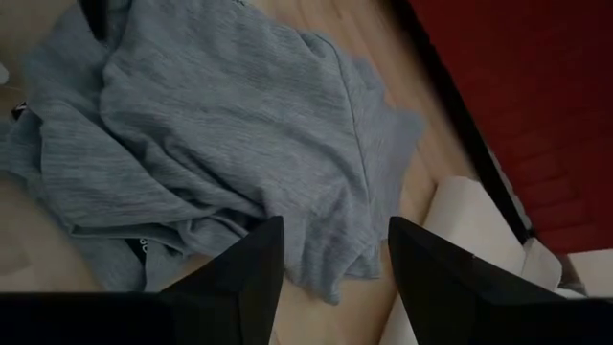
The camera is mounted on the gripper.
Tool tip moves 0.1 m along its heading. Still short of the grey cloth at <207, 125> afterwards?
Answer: no
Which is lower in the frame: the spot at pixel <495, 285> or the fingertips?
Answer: the spot at pixel <495, 285>
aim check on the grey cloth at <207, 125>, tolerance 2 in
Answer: no
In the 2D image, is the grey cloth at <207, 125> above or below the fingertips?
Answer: above
